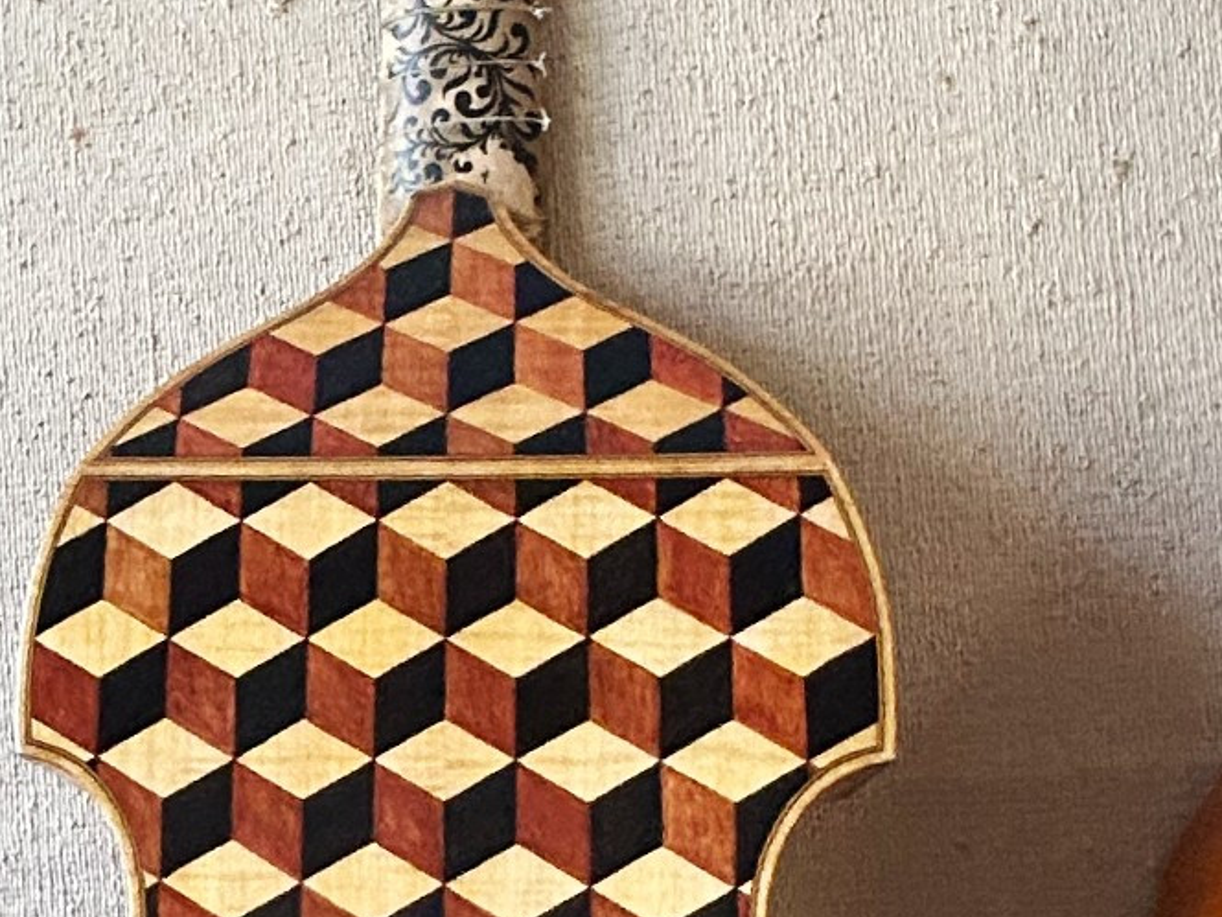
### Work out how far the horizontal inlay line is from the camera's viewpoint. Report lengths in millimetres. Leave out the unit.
819

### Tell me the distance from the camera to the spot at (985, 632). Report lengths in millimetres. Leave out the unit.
888

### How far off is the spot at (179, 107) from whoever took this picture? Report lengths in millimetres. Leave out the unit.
963

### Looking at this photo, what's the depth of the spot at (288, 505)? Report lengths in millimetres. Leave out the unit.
823

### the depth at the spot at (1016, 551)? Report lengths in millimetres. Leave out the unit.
890

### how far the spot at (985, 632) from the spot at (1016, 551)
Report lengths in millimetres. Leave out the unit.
28

